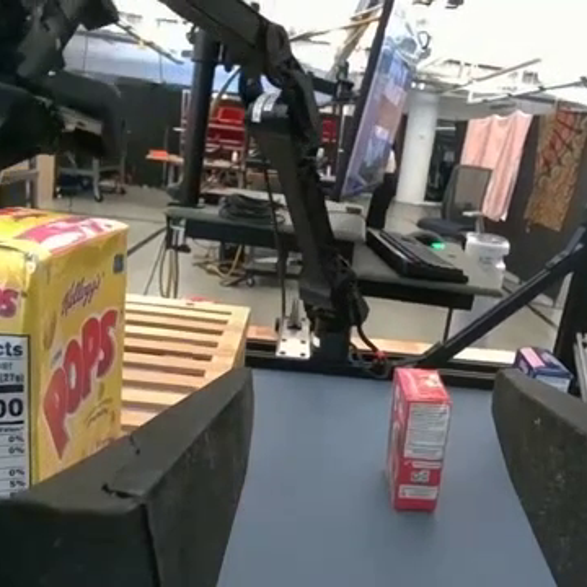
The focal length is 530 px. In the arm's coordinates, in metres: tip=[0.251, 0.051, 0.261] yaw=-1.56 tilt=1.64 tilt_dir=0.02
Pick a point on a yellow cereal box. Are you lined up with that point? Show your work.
Yellow cereal box: pixel (5, 282)
Where the gripper would land if lowered straight down: below the image
Offset right in the image ≈ -0.093 m
Offset up in the image ≈ 0.027 m
Image right, in the arm's axes = (cos(yaw), sin(yaw)) = (cos(-1.56), sin(-1.56)) = (0.011, -1.000)
Image up, in the arm's axes = (-sin(yaw), cos(yaw)) = (1.000, 0.011)
Move = offset right · image right + offset up · image up = -0.093 · (0.011, -1.000) + 0.027 · (1.000, 0.011) = (0.026, 0.093) m
New position = tip + move = (0.251, 0.051) + (0.026, 0.093) = (0.277, 0.144) m
Length of the move = √(0.026² + 0.093²) = 0.097 m
Lined up (within 0.02 m)? 0.097 ≥ 0.02, so no
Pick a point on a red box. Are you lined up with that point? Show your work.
Red box: pixel (418, 431)
Where the gripper would land if lowered straight down: below the image
Offset right in the image ≈ 0.093 m
Offset up in the image ≈ 0.325 m
Image right, in the arm's axes = (cos(yaw), sin(yaw)) = (cos(-1.56), sin(-1.56)) = (0.011, -1.000)
Image up, in the arm's axes = (-sin(yaw), cos(yaw)) = (1.000, 0.011)
Move = offset right · image right + offset up · image up = 0.093 · (0.011, -1.000) + 0.325 · (1.000, 0.011) = (0.326, -0.089) m
New position = tip + move = (0.251, 0.051) + (0.326, -0.089) = (0.577, -0.038) m
Length of the move = √(0.326² + (-0.089)²) = 0.338 m
Lined up (within 0.02 m)? 0.338 ≥ 0.02, so no
